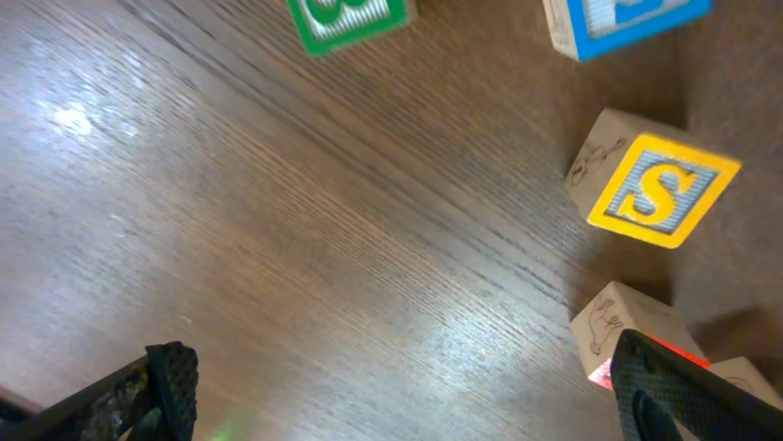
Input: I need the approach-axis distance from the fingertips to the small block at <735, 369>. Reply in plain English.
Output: Measured along the approach axis, the fingertips are short of the small block at <735, 369> by 2.2 inches.
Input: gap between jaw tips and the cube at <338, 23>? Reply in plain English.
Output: The distance separating the cube at <338, 23> from the fingertips is 3.5 inches.
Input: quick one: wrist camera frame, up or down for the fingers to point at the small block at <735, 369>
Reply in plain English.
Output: To point right at the small block at <735, 369>, the image-frame shift for the gripper is down.
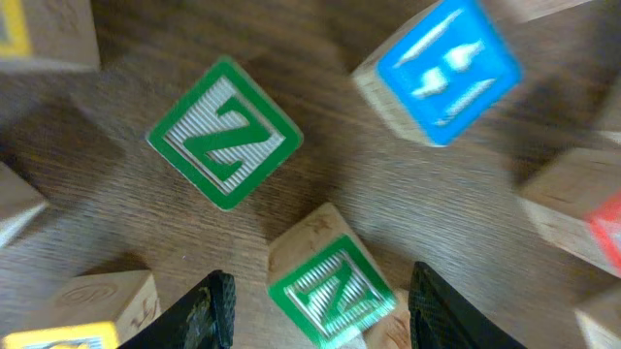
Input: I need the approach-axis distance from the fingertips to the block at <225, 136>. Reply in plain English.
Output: Measured along the approach axis, the fingertips are short of the block at <225, 136> by 0.3 inches.
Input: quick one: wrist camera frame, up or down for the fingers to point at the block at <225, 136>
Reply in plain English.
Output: To point right at the block at <225, 136>, the image-frame shift for the gripper is up.
